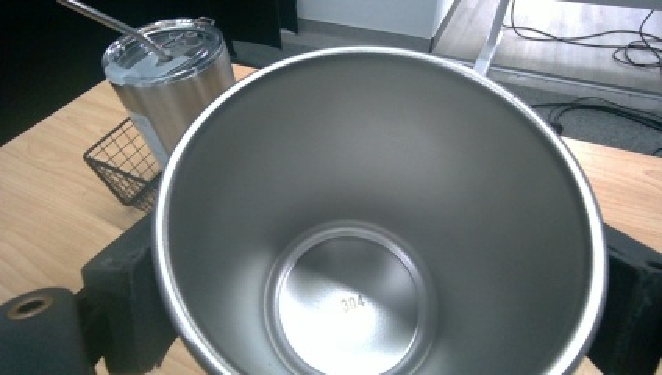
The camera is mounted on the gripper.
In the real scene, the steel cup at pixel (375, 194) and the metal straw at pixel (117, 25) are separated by 223 mm, point to point.
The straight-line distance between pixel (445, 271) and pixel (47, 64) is 1031 mm.
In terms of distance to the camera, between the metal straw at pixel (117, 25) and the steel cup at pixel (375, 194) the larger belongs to the metal straw.
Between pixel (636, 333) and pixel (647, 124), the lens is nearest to pixel (636, 333).
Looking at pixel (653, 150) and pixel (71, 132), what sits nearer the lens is pixel (71, 132).
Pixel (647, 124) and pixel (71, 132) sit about 1854 mm from each other.
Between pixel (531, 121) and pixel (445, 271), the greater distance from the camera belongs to pixel (445, 271).
